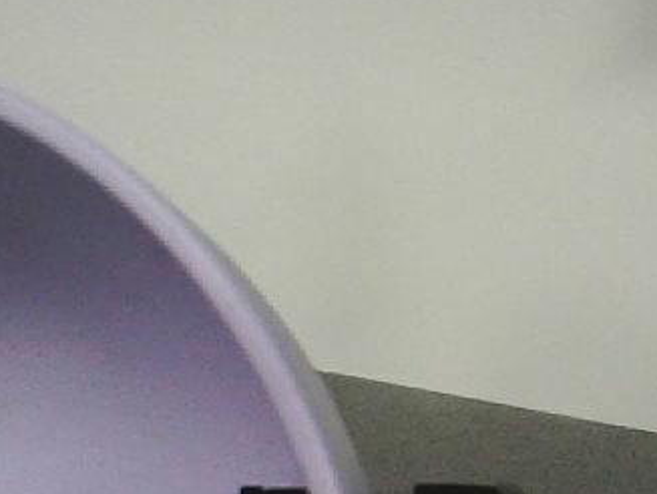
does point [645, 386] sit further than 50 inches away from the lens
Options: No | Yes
No
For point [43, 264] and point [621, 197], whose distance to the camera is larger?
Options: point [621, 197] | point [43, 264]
point [621, 197]
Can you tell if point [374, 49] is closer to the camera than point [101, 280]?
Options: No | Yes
No
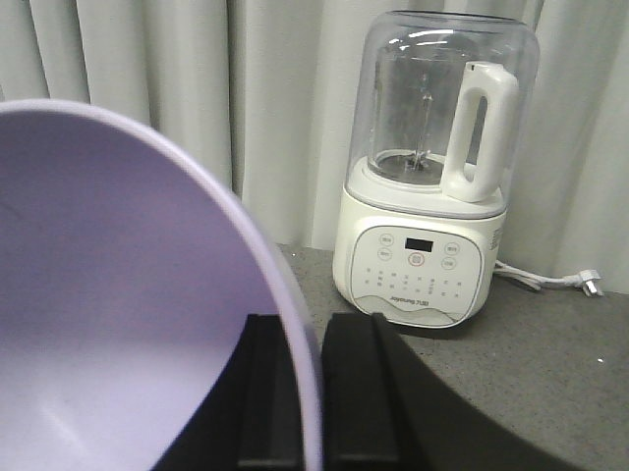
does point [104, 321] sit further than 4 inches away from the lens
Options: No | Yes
Yes
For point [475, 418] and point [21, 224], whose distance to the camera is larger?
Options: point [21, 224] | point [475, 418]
point [21, 224]
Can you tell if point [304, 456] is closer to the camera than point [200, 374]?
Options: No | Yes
Yes
